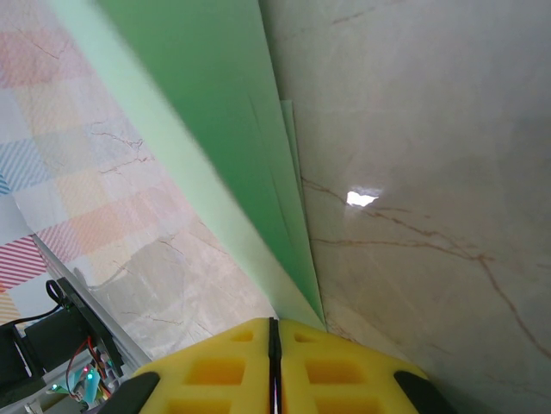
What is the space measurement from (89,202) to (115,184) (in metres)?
0.064

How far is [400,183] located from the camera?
5.1cm

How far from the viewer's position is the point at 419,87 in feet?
0.143

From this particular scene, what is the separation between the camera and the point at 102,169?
6.14 inches

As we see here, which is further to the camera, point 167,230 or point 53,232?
point 53,232

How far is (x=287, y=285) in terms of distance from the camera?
0.078m

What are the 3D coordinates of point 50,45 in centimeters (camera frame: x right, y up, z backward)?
(-9.1, 6.7, -13.8)

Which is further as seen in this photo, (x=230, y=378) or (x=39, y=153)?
(x=39, y=153)

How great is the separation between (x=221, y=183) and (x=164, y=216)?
0.059m

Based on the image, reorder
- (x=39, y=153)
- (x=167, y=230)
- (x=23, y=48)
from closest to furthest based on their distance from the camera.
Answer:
(x=167, y=230) < (x=23, y=48) < (x=39, y=153)

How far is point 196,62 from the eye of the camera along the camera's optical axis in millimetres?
64

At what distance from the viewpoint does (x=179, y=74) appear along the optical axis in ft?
0.220

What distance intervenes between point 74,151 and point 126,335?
0.630ft

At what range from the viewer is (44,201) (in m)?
0.333

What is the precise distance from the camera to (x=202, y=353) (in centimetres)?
7.0

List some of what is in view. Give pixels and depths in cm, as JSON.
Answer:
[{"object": "folded paper", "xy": [215, 112], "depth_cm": 6.6}]

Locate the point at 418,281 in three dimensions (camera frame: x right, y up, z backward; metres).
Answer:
(0.024, -0.012, -0.056)
